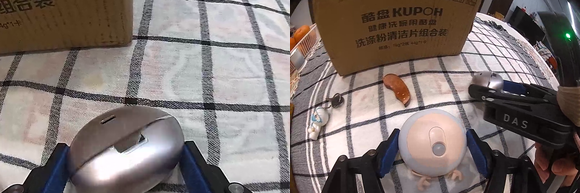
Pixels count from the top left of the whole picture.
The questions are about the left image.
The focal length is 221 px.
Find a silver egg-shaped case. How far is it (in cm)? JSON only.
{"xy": [127, 159], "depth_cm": 9.6}
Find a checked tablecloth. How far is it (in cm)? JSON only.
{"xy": [264, 58], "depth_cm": 15.5}
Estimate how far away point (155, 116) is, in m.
0.110
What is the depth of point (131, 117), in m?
0.110
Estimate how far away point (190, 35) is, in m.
0.171
